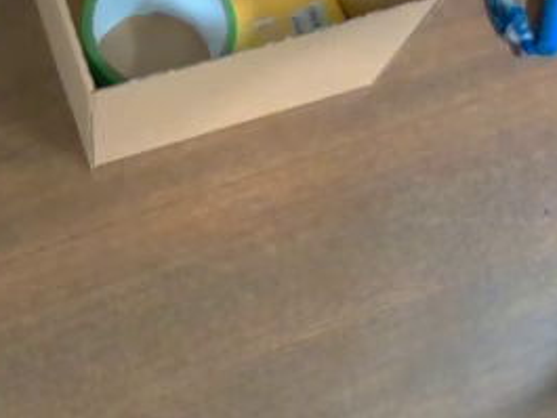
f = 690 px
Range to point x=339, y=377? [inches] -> approximately 16.2 inches
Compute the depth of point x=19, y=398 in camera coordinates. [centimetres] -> approximately 36.1 centimetres
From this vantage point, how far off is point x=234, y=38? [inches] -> approximately 15.8 inches
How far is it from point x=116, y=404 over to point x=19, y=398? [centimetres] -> approximately 5.5 centimetres
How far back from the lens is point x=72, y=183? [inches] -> approximately 15.9 inches
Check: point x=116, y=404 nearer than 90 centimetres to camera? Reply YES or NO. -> YES
